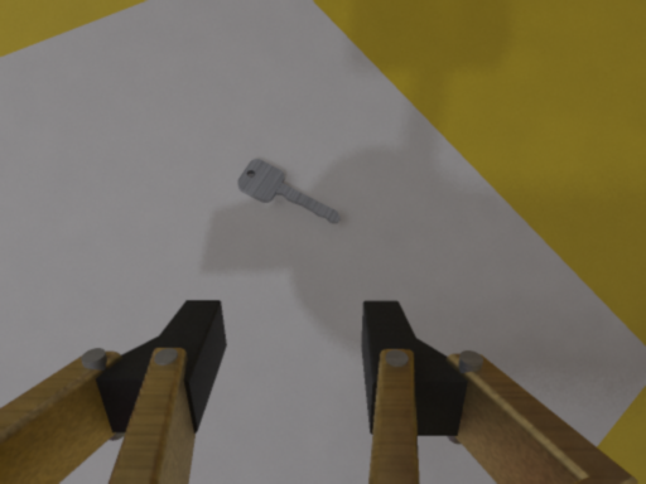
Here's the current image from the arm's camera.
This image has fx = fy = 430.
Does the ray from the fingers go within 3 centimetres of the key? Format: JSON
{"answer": true}
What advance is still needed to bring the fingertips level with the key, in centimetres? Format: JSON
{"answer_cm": 9.6}
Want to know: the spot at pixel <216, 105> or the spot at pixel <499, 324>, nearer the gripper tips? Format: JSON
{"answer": "spot at pixel <499, 324>"}
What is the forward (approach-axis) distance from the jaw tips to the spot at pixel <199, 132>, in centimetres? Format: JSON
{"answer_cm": 11.5}
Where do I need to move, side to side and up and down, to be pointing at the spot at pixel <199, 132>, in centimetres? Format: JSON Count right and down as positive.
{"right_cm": -5.3, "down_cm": -2.7}
